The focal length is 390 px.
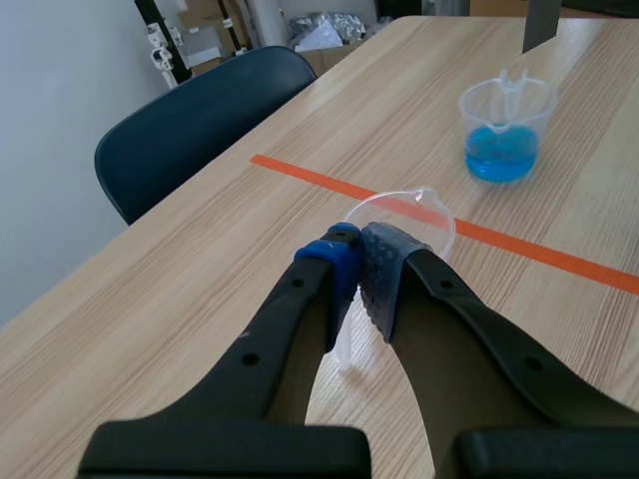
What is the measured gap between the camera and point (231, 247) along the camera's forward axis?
0.48 m

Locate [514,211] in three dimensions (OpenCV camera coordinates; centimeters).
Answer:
(20.3, -3.8, 41.4)

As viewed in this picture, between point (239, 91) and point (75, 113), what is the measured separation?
3.589 ft

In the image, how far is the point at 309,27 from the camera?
2.49 meters

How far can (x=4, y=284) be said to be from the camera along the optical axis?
1.31 m

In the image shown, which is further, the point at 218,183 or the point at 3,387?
the point at 218,183

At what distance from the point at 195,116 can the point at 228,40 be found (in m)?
1.92

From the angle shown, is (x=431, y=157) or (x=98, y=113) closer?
(x=431, y=157)

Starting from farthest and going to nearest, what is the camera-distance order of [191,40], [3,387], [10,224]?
[191,40], [10,224], [3,387]

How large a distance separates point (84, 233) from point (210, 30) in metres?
1.48

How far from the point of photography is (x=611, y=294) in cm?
32.7

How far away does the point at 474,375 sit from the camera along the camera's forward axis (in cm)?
6.3

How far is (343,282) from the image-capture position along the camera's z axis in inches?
3.55

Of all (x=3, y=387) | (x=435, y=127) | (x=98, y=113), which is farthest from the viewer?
(x=98, y=113)

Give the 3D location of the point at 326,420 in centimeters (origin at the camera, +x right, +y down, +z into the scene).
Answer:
(0.3, 13.9, 31.2)

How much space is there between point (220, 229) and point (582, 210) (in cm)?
41.2

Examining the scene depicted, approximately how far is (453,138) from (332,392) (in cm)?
37.3

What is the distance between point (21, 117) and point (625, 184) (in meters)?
1.64

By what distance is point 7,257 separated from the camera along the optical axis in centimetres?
131.2

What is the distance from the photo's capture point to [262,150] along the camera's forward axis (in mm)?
612

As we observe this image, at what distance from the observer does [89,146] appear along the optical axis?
151.1cm

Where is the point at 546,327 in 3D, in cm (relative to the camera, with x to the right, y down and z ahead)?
(18.4, 6.7, 32.0)

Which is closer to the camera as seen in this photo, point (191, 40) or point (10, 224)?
point (10, 224)
